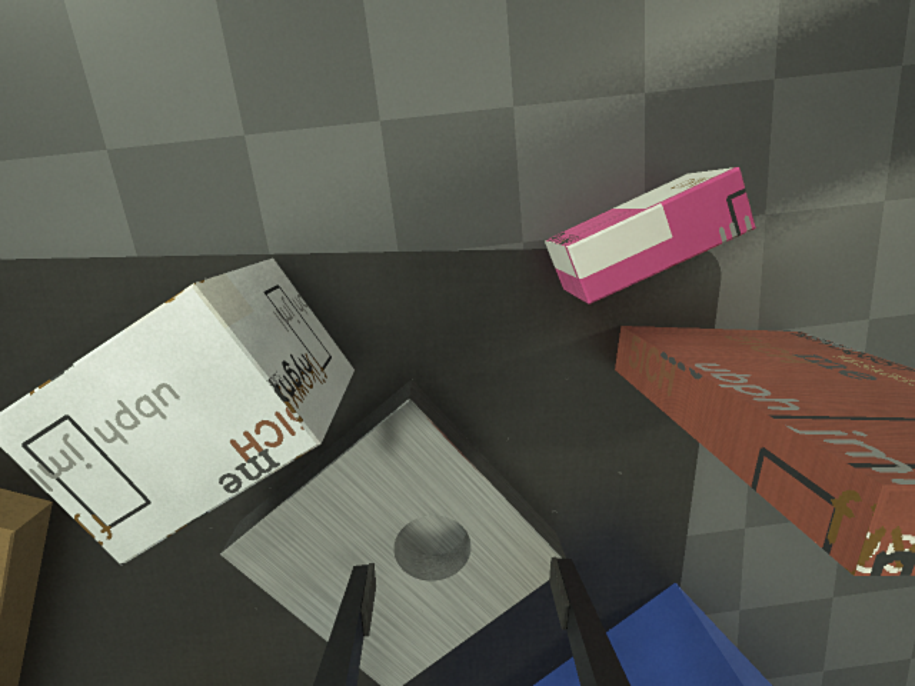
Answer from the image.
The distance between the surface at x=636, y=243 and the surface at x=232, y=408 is 132mm.
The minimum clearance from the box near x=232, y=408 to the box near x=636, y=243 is 91mm.
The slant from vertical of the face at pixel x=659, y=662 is 0°.
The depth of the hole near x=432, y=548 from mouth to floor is 16mm.
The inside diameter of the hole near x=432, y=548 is 32mm.
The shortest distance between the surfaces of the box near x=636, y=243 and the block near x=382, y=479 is 71mm.
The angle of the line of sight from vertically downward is 16°.
